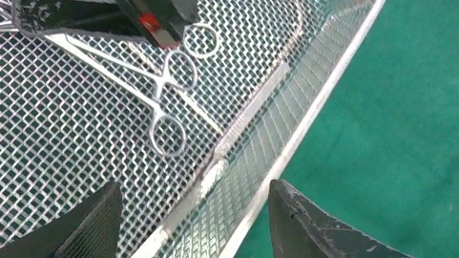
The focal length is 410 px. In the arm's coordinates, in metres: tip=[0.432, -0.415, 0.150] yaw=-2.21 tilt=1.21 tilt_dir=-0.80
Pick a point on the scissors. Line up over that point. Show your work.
Scissors: pixel (79, 50)
Going straight down, the gripper lands at: (116, 221)
Error right in the image ≈ -0.032 m
Error up in the image ≈ 0.107 m
Image right, in the arm's axes = (cos(yaw), sin(yaw)) = (cos(-2.21), sin(-2.21)) = (-0.597, -0.803)
Image up, in the arm's axes = (-sin(yaw), cos(yaw)) = (0.803, -0.597)
Move = error right × image right + error up × image up = -0.032 × (-0.597, -0.803) + 0.107 × (0.803, -0.597) = (0.105, -0.038) m
Target = tip + move = (0.432, -0.415) + (0.105, -0.038) = (0.537, -0.453) m
Distance to move = √(0.105² + (-0.038)²) = 0.112 m
Lined up before the move (within 0.02 m)? 0.112 ≥ 0.02, so no
